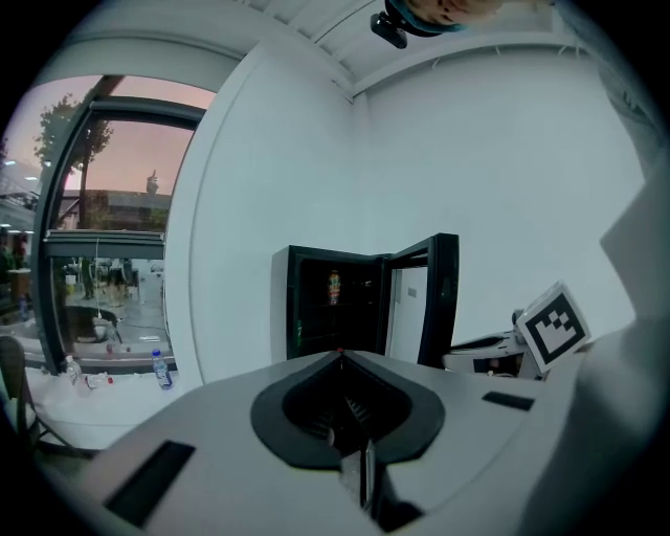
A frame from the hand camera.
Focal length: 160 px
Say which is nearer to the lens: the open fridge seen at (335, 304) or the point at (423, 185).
open fridge seen at (335, 304)
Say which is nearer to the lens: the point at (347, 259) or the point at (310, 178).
point at (347, 259)
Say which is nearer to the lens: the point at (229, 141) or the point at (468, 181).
point at (229, 141)
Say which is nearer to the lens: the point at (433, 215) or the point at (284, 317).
point at (284, 317)
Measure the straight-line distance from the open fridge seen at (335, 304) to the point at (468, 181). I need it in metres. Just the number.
0.942
